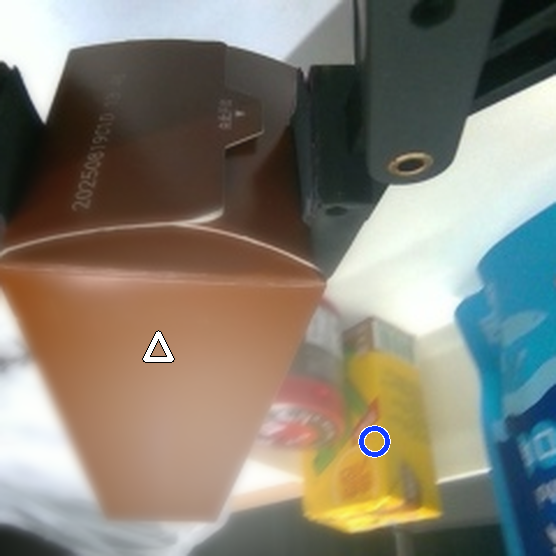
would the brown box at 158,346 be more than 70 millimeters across nope
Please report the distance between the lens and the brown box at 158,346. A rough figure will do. 92 millimeters
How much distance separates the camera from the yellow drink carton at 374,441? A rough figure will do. 265 millimeters
